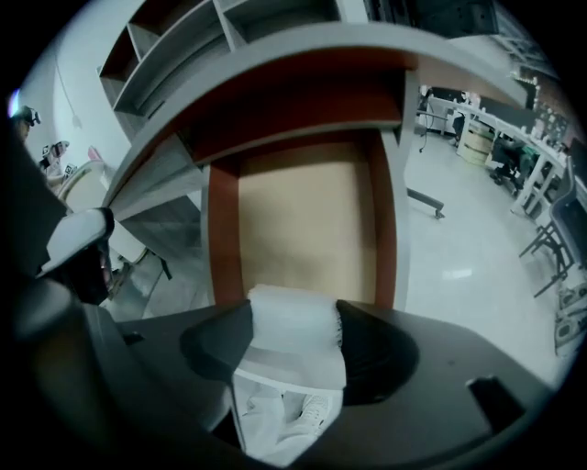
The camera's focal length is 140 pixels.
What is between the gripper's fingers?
A pale, rounded piece is between the dark fingers, though it's unclear what it is.

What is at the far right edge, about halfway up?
a dark chair

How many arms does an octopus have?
eight

The open drawer at (307, 212) and point (297, 117): which of them is farther from the lens? Answer in a sentence.
I think the open drawer at (307, 212).

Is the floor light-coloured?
Yes, the floor is light-coloured.

Distance of the open drawer at (307, 212) relative to point (284, 291)? Roughly is fine. Tell me briefly.
Around 10 cm.

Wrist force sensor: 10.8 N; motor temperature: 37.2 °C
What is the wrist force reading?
10.8 N

